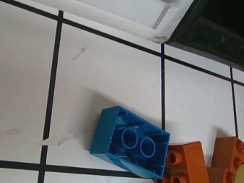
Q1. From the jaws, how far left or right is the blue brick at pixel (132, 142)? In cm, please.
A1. 2.7 centimetres right

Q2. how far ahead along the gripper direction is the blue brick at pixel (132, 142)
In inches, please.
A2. 3.1 inches

